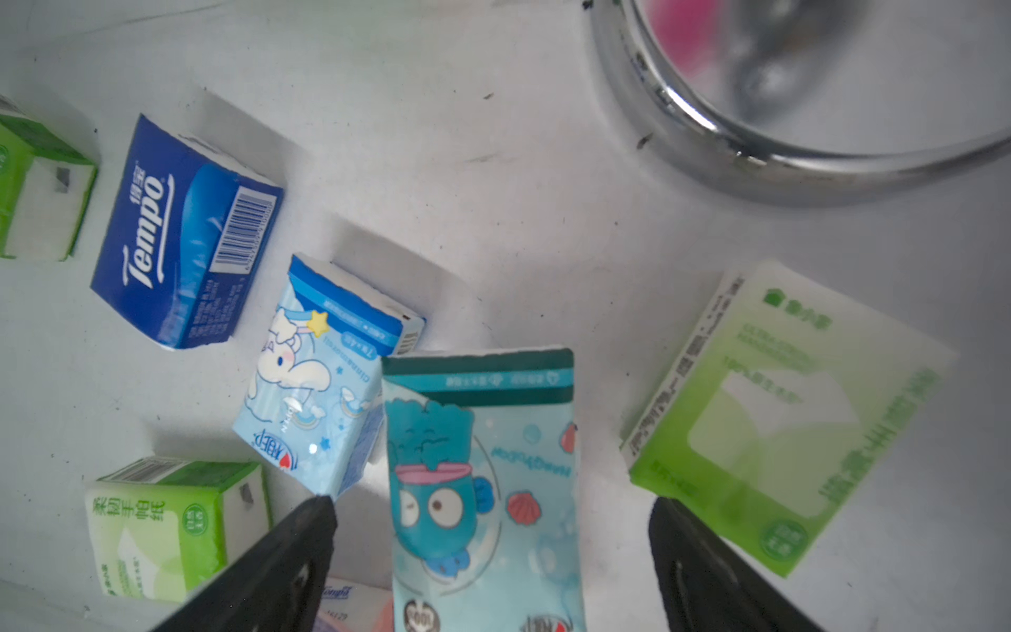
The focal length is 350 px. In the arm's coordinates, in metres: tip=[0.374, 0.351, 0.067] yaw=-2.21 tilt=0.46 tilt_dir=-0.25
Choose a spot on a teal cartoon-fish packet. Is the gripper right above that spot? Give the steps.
Teal cartoon-fish packet: pixel (481, 465)
Where the gripper would land: (494, 518)
Offset right in the image ≈ -0.003 m
Offset up in the image ≈ 0.015 m
Image right, in the arm's axes = (cos(yaw), sin(yaw)) = (cos(-2.21), sin(-2.21)) = (-0.597, -0.803)
Image up, in the arm's axes = (-sin(yaw), cos(yaw)) = (0.803, -0.597)
Move = offset right × image right + offset up × image up = -0.003 × (-0.597, -0.803) + 0.015 × (0.803, -0.597) = (0.014, -0.007) m
Goal = tip + move = (0.374, 0.351) + (0.014, -0.007) = (0.388, 0.344) m
Distance to move = √(0.014² + (-0.007)²) = 0.016 m
Lined up (within 0.02 m)? 0.016 < 0.02, so yes
